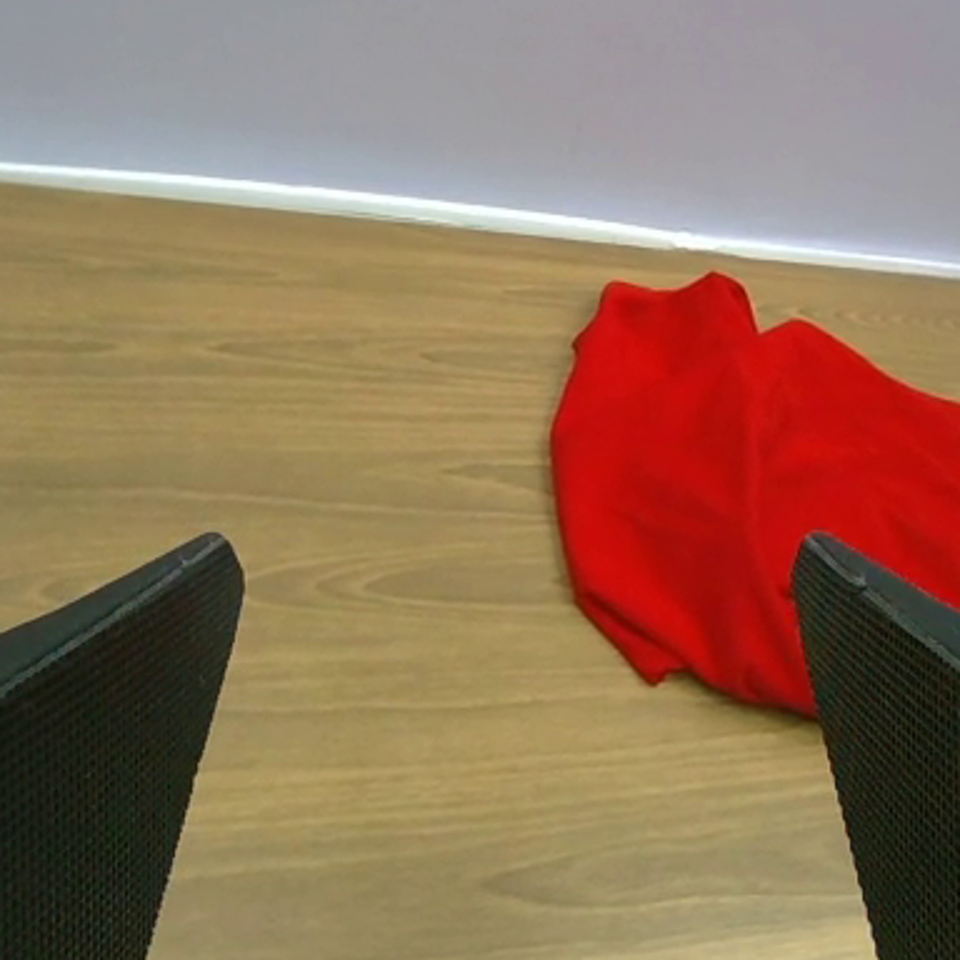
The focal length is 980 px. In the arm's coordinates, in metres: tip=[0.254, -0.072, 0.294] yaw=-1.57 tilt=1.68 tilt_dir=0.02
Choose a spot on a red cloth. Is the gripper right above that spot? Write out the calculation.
Red cloth: at (713, 441)
Spot straight below the gripper: below the picture
Gap right in the picture ≈ 0.157 m
Gap up in the picture ≈ 0.303 m
Picture right, in the arm's axes = (cos(yaw), sin(yaw)) = (cos(-1.57), sin(-1.57)) = (0.001, -1.000)
Picture up, in the arm's axes = (-sin(yaw), cos(yaw)) = (1.000, 0.001)
Move = gap right · picture right + gap up · picture up = 0.157 · (0.001, -1.000) + 0.303 · (1.000, 0.001) = (0.303, -0.157) m
New position = tip + move = (0.254, -0.072) + (0.303, -0.157) = (0.557, -0.229) m
Length of the move = √(0.303² + (-0.157)²) = 0.341 m
Lined up (within 0.02 m)? 0.341 ≥ 0.02, so no
